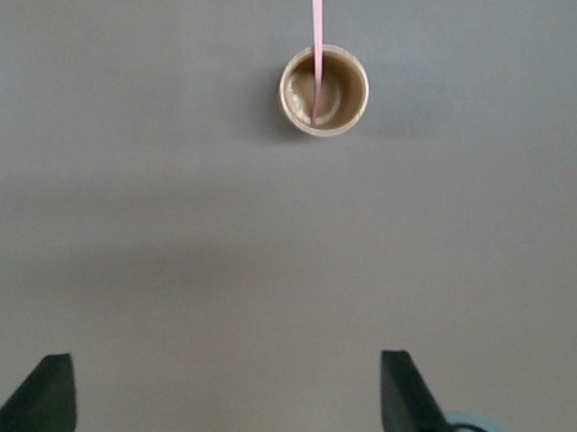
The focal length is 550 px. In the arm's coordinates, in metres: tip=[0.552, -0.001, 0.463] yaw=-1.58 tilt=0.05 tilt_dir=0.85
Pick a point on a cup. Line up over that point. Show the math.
Cup: at (346, 86)
Going straight down, the gripper lands at: (266, 183)
Gap right in the image ~ 0.087 m
Gap up in the image ~ 0.107 m
Image right, in the arm's axes = (cos(yaw), sin(yaw)) = (cos(-1.58), sin(-1.58)) = (-0.009, -1.000)
Image up, in the arm's axes = (-sin(yaw), cos(yaw)) = (1.000, -0.009)
Move = gap right * image right + gap up * image up = 0.087 * (-0.009, -1.000) + 0.107 * (1.000, -0.009) = (0.106, -0.088) m
Target = tip + move = (0.552, -0.001) + (0.106, -0.088) = (0.658, -0.089) m
Distance to move = sqrt(0.106**2 + (-0.088)**2) = 0.138 m
Lined up before the move (within 0.02 m)? 0.138 >= 0.02, so no
